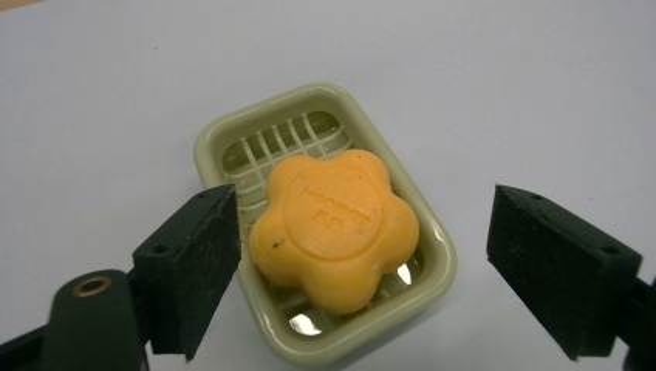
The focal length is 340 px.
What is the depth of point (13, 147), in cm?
19.7
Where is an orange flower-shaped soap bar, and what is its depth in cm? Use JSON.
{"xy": [336, 232], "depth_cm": 11.7}
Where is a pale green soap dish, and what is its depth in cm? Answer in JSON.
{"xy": [310, 121], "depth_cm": 18.5}
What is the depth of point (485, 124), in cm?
20.3
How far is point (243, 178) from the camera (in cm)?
16.9
